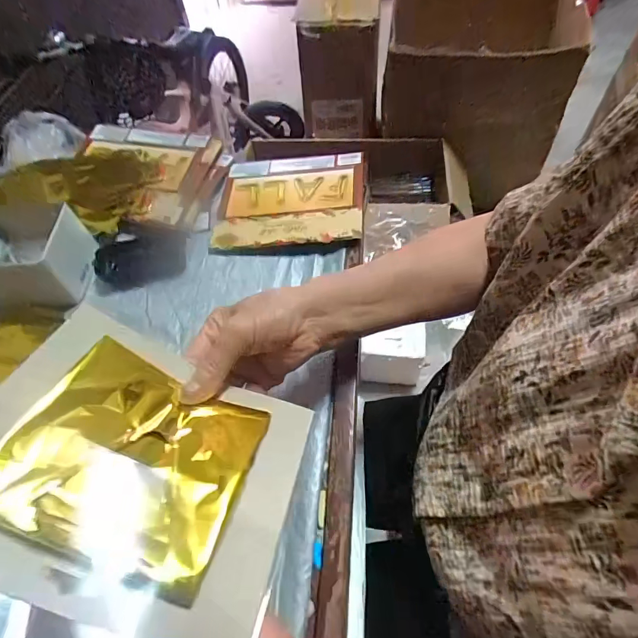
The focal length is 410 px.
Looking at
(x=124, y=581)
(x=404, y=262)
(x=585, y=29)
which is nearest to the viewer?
(x=124, y=581)

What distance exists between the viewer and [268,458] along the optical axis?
0.940 ft

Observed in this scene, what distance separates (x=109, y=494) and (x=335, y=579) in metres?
0.186

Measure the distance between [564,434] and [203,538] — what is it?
208mm

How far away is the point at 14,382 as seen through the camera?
0.844 feet

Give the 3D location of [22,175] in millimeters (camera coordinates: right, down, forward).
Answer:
(-433, -209, 594)

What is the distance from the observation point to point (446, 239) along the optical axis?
395 millimetres

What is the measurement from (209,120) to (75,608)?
151.0cm

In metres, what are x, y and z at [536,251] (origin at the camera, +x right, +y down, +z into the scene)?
(0.162, -0.051, 0.309)

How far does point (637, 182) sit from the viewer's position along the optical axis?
9.64 inches

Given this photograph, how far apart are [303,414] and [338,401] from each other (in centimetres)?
8.0

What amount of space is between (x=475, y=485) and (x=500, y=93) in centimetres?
131.6

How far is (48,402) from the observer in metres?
0.245

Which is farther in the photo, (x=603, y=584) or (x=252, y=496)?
(x=252, y=496)

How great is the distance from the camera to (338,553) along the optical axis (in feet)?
1.066

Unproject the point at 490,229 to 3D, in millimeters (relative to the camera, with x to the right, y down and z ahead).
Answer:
(161, -84, 388)

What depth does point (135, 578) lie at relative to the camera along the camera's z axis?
0.212 meters

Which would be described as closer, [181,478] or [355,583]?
[181,478]

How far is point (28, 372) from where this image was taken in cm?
26.5

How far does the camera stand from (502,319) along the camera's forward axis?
350 mm

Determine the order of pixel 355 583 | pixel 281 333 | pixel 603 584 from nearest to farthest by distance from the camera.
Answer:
pixel 603 584, pixel 281 333, pixel 355 583

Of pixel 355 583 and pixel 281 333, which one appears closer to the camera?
pixel 281 333

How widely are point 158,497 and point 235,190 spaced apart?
0.431 metres
